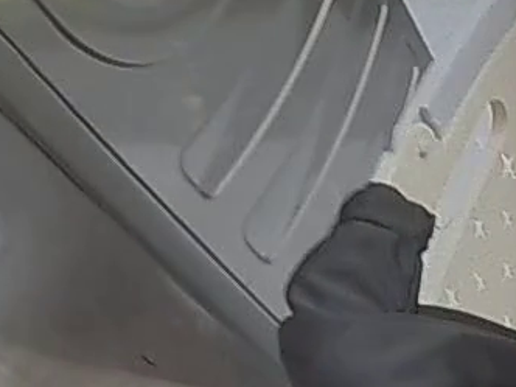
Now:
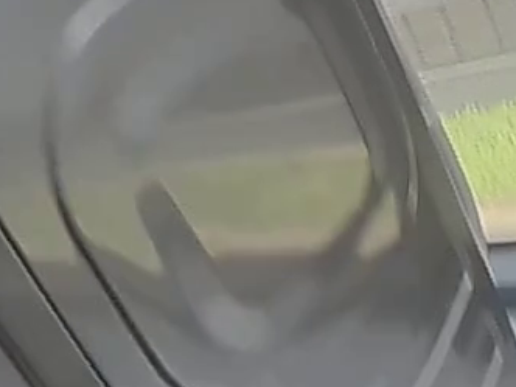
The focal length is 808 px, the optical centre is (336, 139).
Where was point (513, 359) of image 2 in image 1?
[399, 14]
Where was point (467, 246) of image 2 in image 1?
out of view
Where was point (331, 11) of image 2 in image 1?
out of view
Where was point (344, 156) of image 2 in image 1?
out of view
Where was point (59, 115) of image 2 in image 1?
out of view
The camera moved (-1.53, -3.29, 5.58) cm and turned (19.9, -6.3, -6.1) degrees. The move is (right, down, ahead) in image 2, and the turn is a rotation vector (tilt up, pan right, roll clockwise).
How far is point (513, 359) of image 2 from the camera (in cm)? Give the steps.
Match in image 1: (399, 14)
Lens distortion: too large to triangulate
Depth ≈ 71.8 cm
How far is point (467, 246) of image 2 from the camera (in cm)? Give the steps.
Match in image 1: out of view, so can't triangulate
Depth ≈ 67.1 cm
